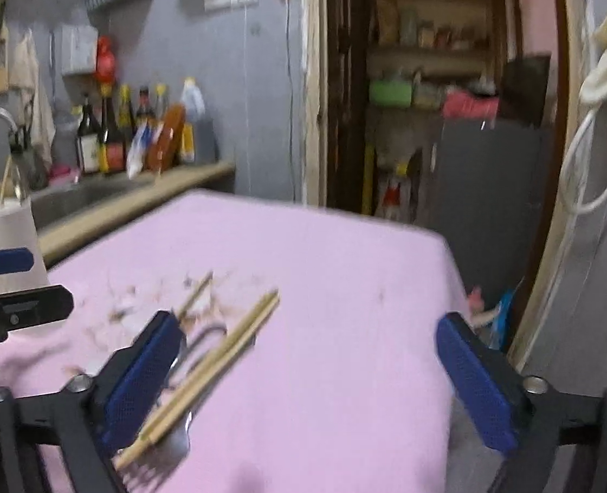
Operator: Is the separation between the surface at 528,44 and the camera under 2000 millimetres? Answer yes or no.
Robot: yes
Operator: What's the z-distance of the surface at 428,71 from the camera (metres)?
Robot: ~1.693 metres
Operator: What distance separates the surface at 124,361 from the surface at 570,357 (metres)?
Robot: ~1.057 metres
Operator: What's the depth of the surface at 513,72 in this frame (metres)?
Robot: ~1.125 metres
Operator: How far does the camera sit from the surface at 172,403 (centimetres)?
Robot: ~20.9 centimetres
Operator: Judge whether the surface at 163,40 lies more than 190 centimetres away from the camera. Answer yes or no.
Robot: no
